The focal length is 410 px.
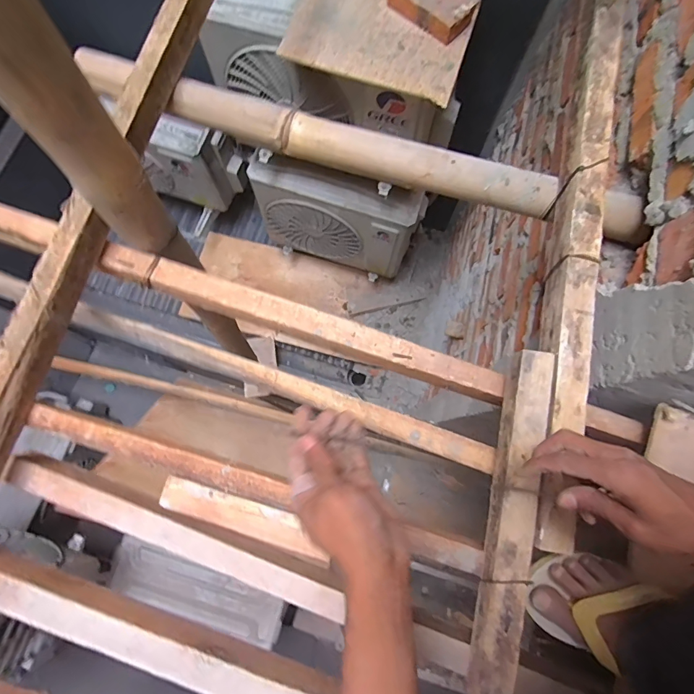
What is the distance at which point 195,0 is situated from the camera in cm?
60.0

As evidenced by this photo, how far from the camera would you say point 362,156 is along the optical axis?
617mm

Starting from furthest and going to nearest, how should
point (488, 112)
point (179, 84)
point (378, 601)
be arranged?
point (488, 112) → point (179, 84) → point (378, 601)

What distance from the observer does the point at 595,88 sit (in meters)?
0.538

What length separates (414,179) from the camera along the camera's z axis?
1.985ft

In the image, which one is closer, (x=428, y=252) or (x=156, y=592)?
(x=156, y=592)

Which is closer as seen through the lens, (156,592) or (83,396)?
(156,592)

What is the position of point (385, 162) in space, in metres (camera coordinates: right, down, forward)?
(0.057, -0.277, 0.612)

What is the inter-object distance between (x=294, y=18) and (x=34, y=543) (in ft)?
5.704

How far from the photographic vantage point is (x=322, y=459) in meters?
0.316

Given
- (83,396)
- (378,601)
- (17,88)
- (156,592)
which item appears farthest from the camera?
(83,396)

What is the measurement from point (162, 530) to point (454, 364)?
0.429m

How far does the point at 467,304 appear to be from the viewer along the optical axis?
1.299 metres

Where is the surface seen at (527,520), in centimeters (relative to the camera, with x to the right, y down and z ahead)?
(19.4, 18.6, 43.7)

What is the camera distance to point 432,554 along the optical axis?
484 mm

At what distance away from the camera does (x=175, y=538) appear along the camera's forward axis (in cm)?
51.3

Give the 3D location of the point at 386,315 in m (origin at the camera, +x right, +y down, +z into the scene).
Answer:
(0.207, -0.162, 2.115)

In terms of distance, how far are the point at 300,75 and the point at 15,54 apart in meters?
0.929

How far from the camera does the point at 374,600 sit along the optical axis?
26.7cm

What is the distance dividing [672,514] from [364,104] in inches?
44.27

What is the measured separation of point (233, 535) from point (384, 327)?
5.496 ft

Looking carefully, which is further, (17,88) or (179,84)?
(179,84)

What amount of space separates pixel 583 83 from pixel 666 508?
55.1cm
